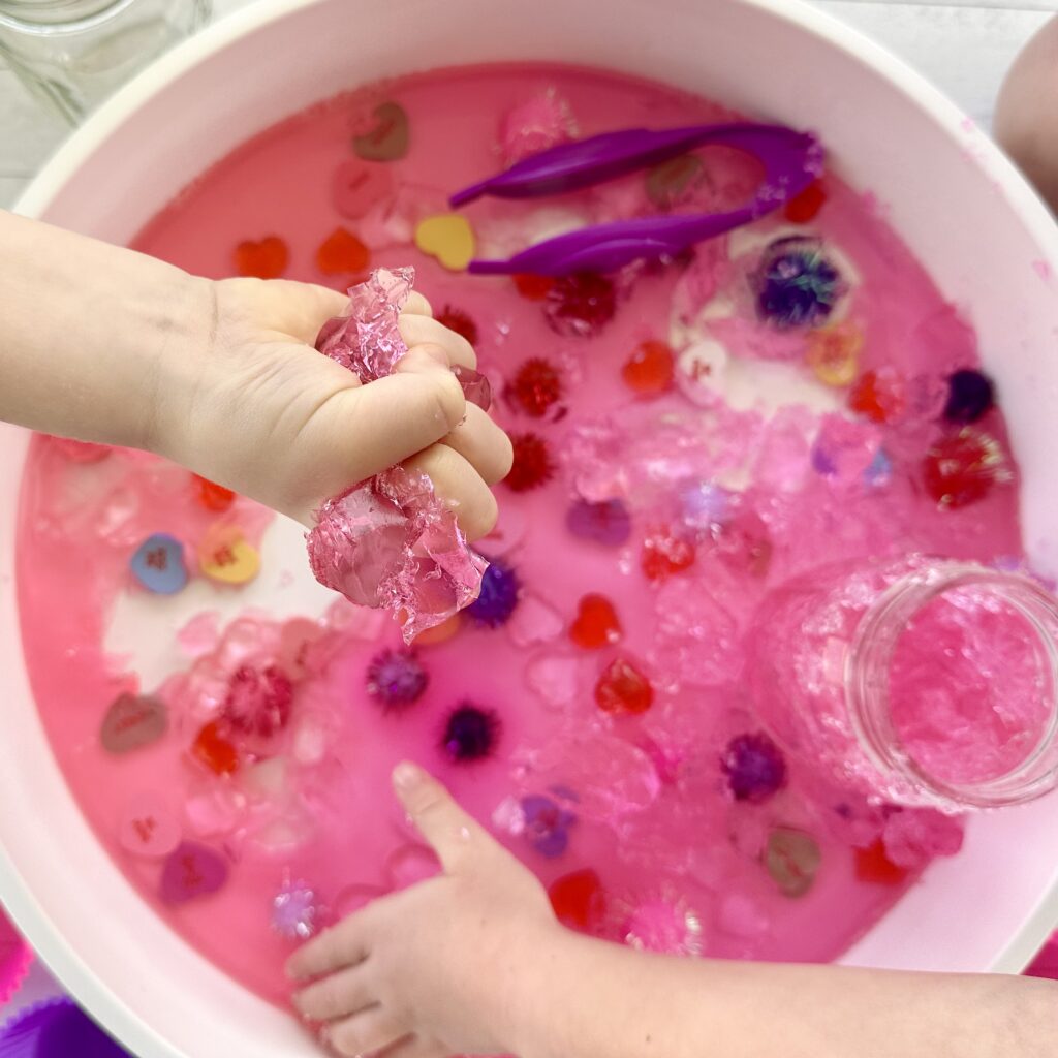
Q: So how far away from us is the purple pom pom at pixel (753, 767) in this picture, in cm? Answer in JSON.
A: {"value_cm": 51.2}
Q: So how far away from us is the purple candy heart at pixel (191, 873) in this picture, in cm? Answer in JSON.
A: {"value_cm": 51.6}
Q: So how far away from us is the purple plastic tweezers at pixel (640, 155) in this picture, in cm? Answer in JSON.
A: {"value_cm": 52.6}
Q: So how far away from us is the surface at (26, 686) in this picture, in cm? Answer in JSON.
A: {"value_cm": 51.4}
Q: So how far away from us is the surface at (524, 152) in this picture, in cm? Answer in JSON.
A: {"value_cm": 52.7}
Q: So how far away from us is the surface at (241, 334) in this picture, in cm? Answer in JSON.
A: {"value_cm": 42.5}
